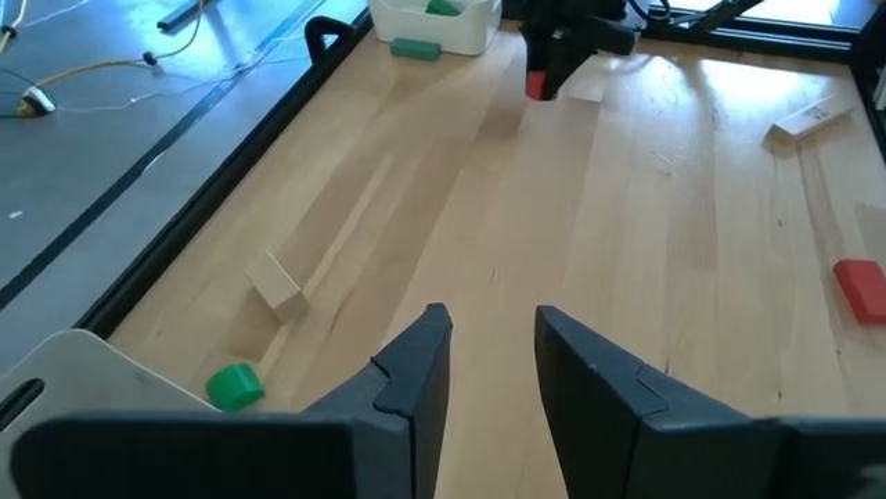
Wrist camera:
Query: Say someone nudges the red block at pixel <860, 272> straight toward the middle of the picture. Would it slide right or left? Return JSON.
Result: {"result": "left"}
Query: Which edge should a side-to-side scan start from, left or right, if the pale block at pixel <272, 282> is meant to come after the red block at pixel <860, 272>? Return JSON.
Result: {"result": "right"}
